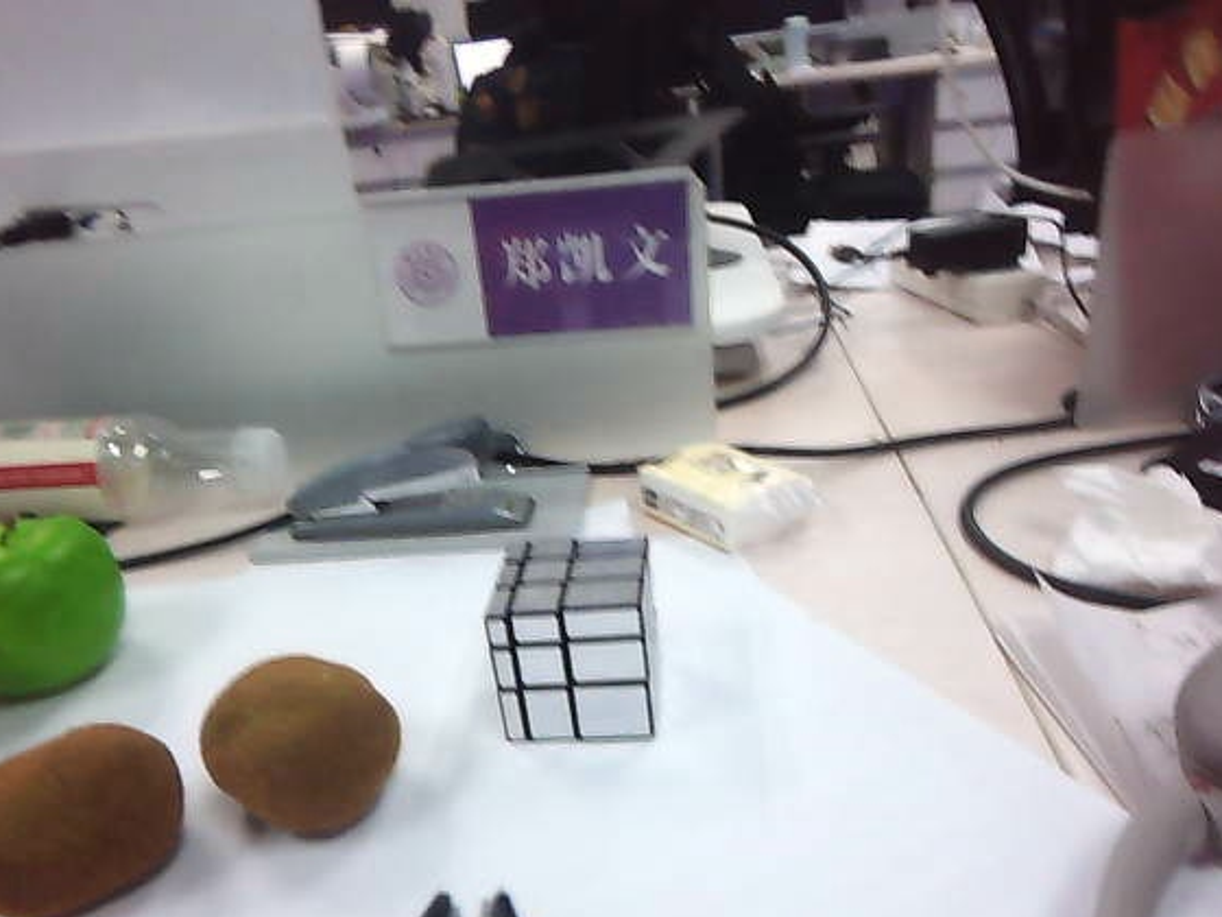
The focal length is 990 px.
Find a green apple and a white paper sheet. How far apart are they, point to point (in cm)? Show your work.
Green apple: at (22, 594), depth ≈ 41.9 cm
White paper sheet: at (828, 863), depth ≈ 30.8 cm
Gap across the image ≈ 31.8 cm
Depth gap = 41.9 − 30.8 = 11.1 cm
Distance = √(gap across the image² + depth gap²) = √(31.8² + 11.1²) = 33.7 cm
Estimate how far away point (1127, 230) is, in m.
0.527
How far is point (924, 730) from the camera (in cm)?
35.8
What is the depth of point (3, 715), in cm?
44.0
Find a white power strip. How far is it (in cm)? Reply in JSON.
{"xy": [998, 295], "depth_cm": 77.6}
